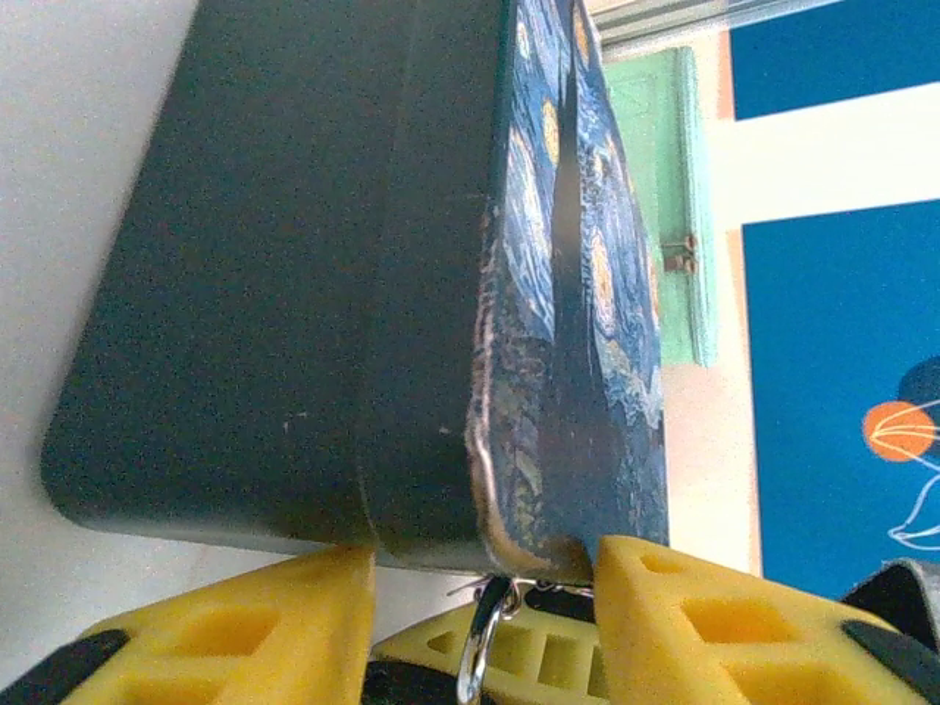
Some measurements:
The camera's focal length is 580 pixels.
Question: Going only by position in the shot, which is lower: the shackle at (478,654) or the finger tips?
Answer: the shackle at (478,654)

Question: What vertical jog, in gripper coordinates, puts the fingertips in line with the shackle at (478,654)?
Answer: 1.7 in down

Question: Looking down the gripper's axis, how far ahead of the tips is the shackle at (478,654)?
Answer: 0.6 in

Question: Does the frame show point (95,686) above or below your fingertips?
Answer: below

